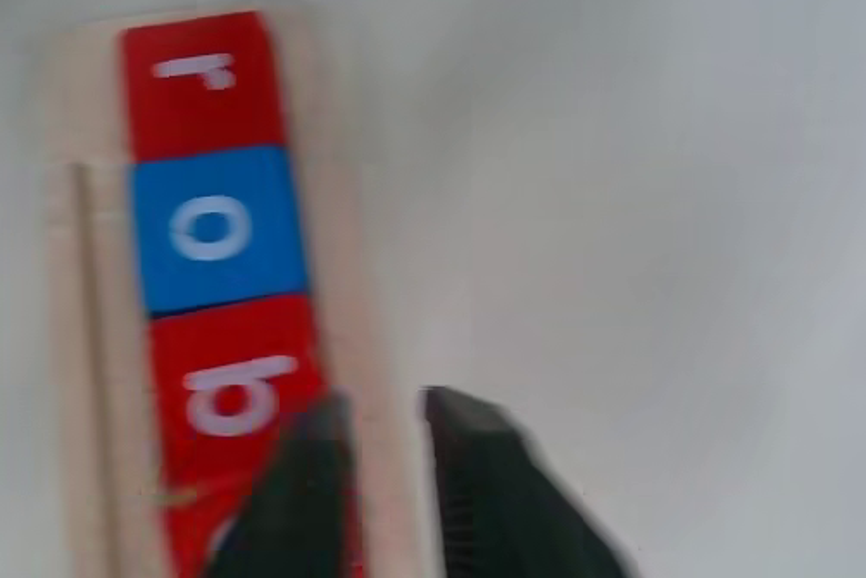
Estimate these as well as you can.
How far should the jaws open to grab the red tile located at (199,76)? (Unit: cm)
About 2.9 cm
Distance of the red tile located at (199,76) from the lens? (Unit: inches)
About 5.2 in
